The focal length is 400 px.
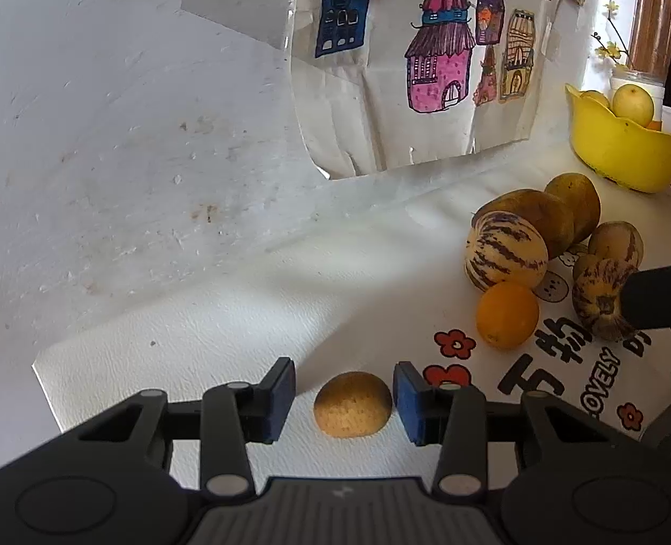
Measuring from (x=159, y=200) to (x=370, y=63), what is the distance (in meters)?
0.151

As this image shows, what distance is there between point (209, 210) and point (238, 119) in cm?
5.2

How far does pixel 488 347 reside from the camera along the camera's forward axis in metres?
0.196

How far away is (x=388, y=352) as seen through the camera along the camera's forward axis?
18.9 centimetres

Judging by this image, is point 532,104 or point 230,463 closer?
point 230,463

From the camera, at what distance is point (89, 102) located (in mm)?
136

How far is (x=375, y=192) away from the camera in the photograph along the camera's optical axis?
0.952 feet

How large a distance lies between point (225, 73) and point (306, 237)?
11.9 cm

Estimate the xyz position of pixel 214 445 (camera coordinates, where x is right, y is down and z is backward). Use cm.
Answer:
(-2.5, 3.5, -7.2)

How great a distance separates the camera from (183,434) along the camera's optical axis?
9.0cm

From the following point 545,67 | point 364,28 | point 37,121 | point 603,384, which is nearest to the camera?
point 37,121

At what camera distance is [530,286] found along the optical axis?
8.07 inches

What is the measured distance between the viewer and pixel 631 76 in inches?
14.05

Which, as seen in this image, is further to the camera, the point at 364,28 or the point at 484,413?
the point at 364,28

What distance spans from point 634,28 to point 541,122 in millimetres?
280

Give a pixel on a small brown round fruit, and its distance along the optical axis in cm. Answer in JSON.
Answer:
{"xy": [352, 404], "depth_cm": 14.0}

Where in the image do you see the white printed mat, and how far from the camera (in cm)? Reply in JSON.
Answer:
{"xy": [212, 332], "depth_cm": 18.7}

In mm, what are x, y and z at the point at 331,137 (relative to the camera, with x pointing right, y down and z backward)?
(-3, -77, -217)

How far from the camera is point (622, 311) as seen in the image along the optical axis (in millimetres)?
108
